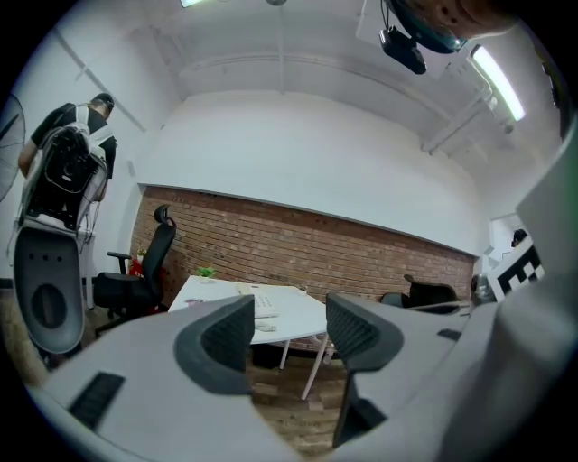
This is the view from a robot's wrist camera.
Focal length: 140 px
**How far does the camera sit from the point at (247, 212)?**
Approximately 49.6 inches.

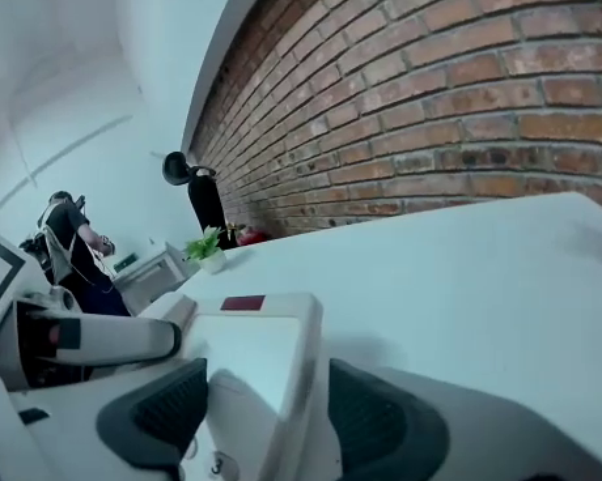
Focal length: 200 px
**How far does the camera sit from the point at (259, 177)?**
Approximately 40.6 inches.

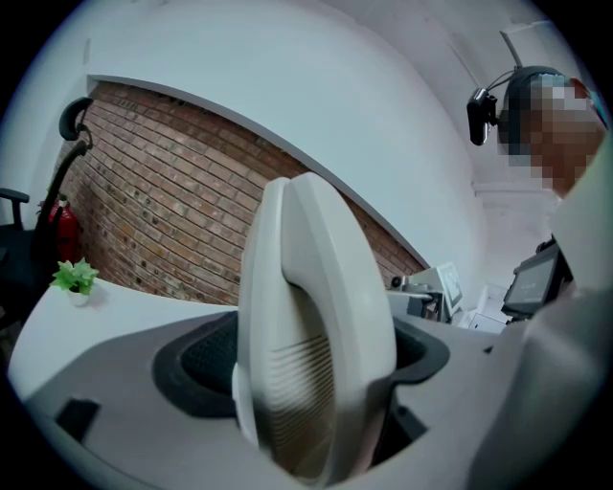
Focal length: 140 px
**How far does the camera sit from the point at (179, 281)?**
Approximately 22.2 inches.

